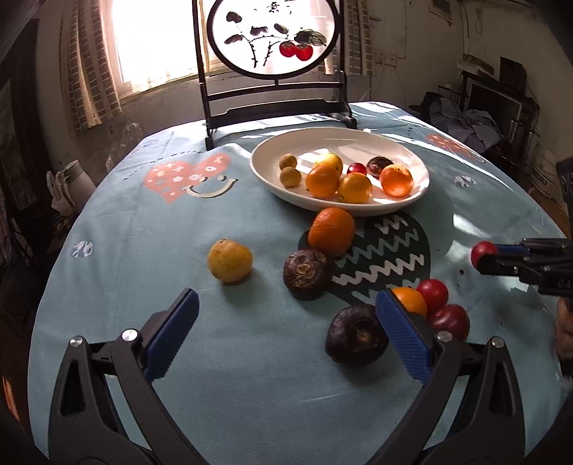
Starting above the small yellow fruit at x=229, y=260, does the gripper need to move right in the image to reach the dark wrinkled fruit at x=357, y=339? Yes
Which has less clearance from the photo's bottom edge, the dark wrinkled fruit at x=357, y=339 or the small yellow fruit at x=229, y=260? The dark wrinkled fruit
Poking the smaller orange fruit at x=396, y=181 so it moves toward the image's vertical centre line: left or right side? Right
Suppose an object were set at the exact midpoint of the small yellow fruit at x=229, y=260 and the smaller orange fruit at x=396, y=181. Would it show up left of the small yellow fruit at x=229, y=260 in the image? No
